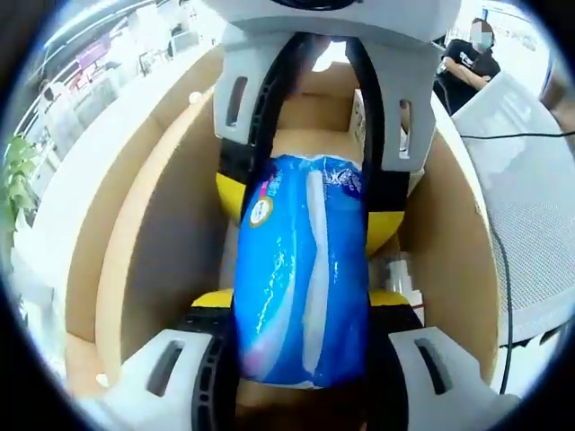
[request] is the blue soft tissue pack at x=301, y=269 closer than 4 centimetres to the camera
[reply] no
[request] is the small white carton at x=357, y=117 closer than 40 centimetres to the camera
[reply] yes
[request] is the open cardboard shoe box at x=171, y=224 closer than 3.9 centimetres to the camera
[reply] no
